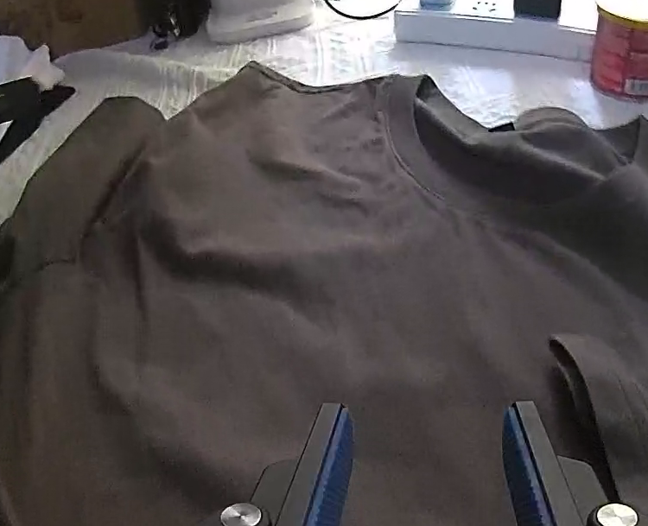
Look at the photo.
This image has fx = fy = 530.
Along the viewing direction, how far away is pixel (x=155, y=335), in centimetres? 23.4 centimetres
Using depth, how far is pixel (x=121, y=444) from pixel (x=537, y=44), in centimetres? 37.2 centimetres
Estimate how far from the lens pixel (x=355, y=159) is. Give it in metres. 0.294 metres
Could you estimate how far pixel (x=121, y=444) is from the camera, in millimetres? 199 millimetres
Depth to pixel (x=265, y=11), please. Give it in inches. 18.0 inches
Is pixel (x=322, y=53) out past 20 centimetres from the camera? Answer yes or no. yes
